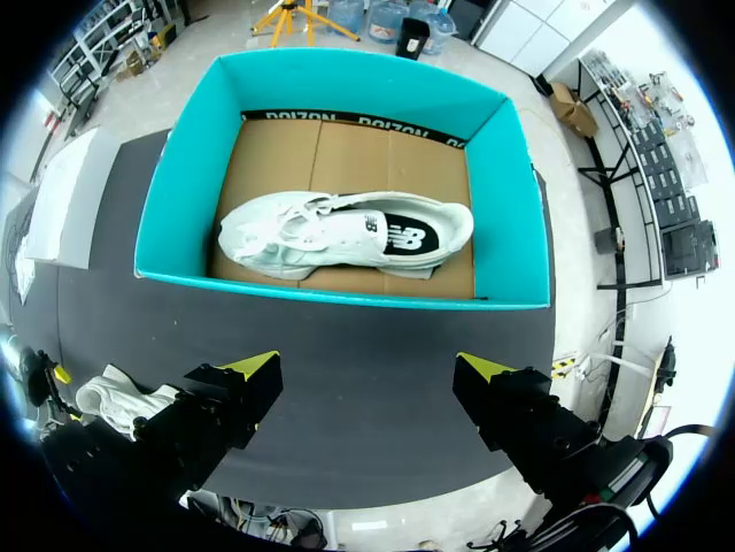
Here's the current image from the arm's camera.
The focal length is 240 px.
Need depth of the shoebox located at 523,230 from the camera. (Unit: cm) 24.4 cm
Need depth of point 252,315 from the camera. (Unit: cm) 30.0 cm
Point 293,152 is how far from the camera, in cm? 32.6 cm
